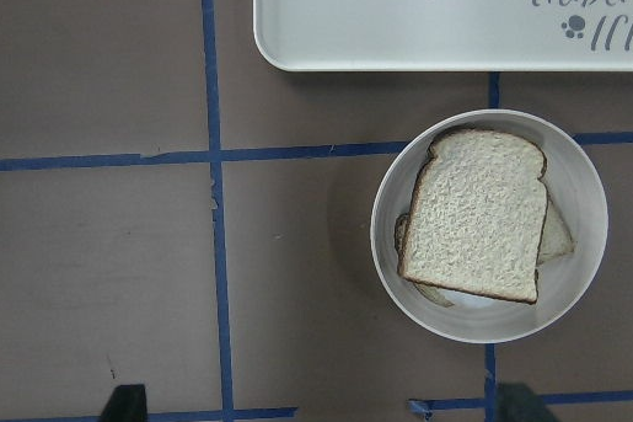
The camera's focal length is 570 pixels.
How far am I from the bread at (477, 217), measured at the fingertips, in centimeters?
34 cm
